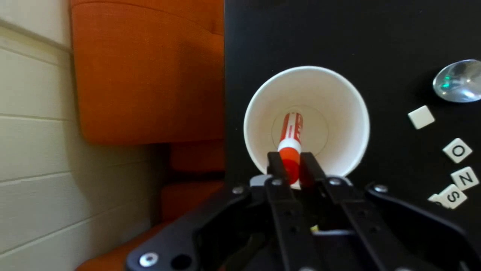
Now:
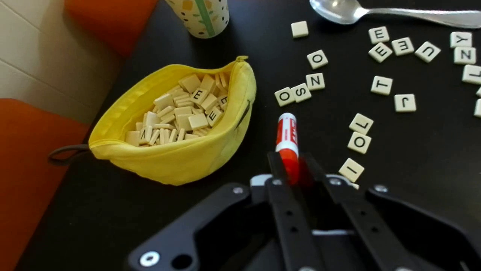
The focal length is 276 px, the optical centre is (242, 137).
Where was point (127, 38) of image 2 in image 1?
[161, 138]
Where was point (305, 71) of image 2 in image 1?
[444, 169]
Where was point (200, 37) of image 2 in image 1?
hidden
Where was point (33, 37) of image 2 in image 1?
[64, 187]
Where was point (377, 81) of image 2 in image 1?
out of view
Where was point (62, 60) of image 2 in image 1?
[95, 184]
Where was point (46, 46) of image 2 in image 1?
[77, 183]
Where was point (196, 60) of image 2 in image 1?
hidden
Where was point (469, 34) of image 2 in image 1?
out of view
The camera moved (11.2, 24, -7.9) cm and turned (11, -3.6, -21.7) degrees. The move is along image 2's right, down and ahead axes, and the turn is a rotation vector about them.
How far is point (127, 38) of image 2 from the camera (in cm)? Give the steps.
In image 1: (161, 138)
Lens distortion: small
Corrected for the turn = (161, 138) rotated by (-11, 3.6, 21.7) degrees = (174, 163)
Disparity in y = 163 - 38 = 125 px
Pixels from centre = 163 - 137 = 26 px
Depth = (focal length · move down - pixels from centre · move ahead) / disparity = (276 · 24 - 26 · (-7.9)) / 125 = (6624 - (-205.4)) / 125 = 6829.4 / 125 = 54.6 cm
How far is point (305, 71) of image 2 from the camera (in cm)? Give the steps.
In image 1: (444, 169)
Lens distortion: small
Corrected for the turn = (444, 169) rotated by (-11, 3.6, 21.7) degrees = (447, 313)
Disparity in y = 313 - 71 = 242 px
Pixels from centre = 313 - 137 = 176 px
Depth = (focal length · move down - pixels from centre · move ahead) / disparity = (276 · 24 - 176 · (-7.9)) / 242 = (6624 - (-1390.4)) / 242 = 8014.4 / 242 = 33.1 cm
